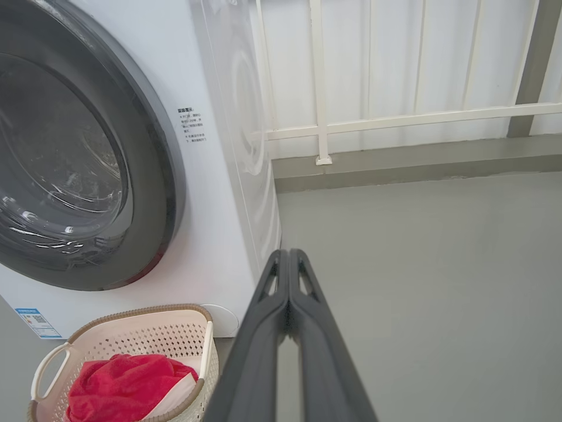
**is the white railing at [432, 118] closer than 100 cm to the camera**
No

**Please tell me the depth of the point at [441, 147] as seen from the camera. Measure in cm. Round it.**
140 cm

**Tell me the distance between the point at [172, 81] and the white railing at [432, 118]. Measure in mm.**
1242 mm

